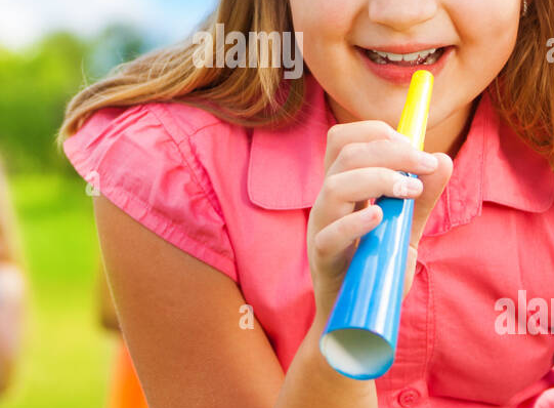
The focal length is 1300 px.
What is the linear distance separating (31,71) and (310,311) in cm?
1089

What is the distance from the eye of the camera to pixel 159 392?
4.80 feet

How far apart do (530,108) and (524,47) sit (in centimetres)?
7

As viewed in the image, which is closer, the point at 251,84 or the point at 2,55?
the point at 251,84

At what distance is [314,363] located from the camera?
1.22 m

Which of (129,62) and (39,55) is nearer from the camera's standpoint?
(129,62)

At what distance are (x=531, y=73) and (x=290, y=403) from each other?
49cm

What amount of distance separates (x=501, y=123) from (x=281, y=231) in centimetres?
30

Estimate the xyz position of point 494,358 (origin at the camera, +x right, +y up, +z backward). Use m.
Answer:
(0.24, -0.17, -1.47)

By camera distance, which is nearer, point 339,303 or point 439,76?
point 339,303

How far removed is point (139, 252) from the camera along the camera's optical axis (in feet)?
4.65

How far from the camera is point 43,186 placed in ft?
37.8

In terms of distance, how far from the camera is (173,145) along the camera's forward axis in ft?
4.66

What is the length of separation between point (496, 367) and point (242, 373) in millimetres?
286

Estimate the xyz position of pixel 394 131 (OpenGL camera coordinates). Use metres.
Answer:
(0.10, 0.06, -1.16)

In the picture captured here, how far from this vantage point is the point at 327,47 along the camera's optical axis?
1317mm

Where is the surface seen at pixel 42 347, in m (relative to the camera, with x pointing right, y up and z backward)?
(-1.82, -1.10, -10.12)

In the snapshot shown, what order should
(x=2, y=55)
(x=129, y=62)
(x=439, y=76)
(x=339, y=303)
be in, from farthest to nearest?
(x=2, y=55) > (x=129, y=62) > (x=439, y=76) > (x=339, y=303)

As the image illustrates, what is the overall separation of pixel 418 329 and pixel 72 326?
30.7 feet

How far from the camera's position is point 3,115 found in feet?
39.5

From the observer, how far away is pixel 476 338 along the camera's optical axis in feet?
4.81

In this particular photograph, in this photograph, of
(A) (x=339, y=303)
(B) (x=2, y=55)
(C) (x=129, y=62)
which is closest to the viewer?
(A) (x=339, y=303)

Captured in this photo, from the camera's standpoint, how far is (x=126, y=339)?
148 cm
